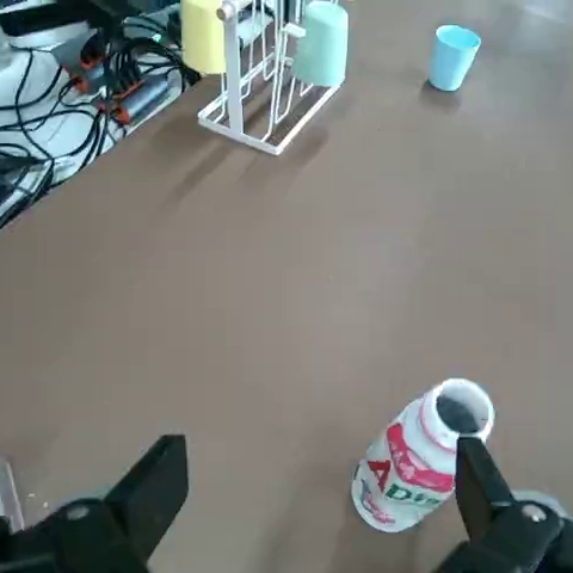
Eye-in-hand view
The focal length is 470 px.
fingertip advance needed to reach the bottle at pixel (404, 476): 12 centimeters.
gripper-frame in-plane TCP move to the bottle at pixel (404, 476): Right by 4 centimeters; down by 8 centimeters.
